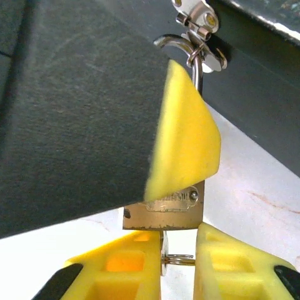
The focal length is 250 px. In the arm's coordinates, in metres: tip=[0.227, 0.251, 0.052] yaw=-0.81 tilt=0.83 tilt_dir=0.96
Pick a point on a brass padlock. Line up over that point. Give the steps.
Brass padlock: at (164, 214)
Spot straight below the gripper: (178, 237)
Offset right in the image: about 0.000 m
Offset up in the image: about 0.007 m
Image right, in the arm's axes = (cos(yaw), sin(yaw)) = (cos(-0.81), sin(-0.81)) = (0.689, -0.724)
Image up, in the arm's axes = (-sin(yaw), cos(yaw)) = (0.724, 0.689)
Move = offset right * image right + offset up * image up = 0.000 * (0.689, -0.724) + 0.007 * (0.724, 0.689) = (0.005, 0.005) m
Target = tip + move = (0.227, 0.251) + (0.005, 0.005) = (0.232, 0.256) m
Length of the move = sqrt(0.005^2 + 0.005^2) = 0.007 m
Lined up to begin with (within 0.02 m)? 0.007 < 0.02, so yes
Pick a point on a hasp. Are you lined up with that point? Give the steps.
Hasp: at (195, 16)
Spot straight below the gripper: (178, 237)
Offset right in the image: about 0.012 m
Offset up in the image: about 0.075 m
Image right, in the arm's axes = (cos(yaw), sin(yaw)) = (cos(-0.81), sin(-0.81)) = (0.689, -0.724)
Image up, in the arm's axes = (-sin(yaw), cos(yaw)) = (0.724, 0.689)
Move = offset right * image right + offset up * image up = 0.012 * (0.689, -0.724) + 0.075 * (0.724, 0.689) = (0.063, 0.043) m
Target = tip + move = (0.227, 0.251) + (0.063, 0.043) = (0.290, 0.294) m
Length of the move = sqrt(0.063^2 + 0.043^2) = 0.076 m
Lined up (within 0.02 m)? 0.076 >= 0.02, so no
